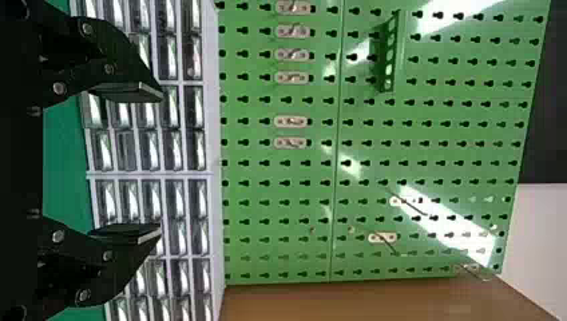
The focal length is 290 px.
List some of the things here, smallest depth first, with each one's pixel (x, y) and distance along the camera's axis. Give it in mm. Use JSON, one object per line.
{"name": "white light panel", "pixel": [149, 162], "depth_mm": 550}
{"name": "green pegboard", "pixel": [369, 139], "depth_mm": 736}

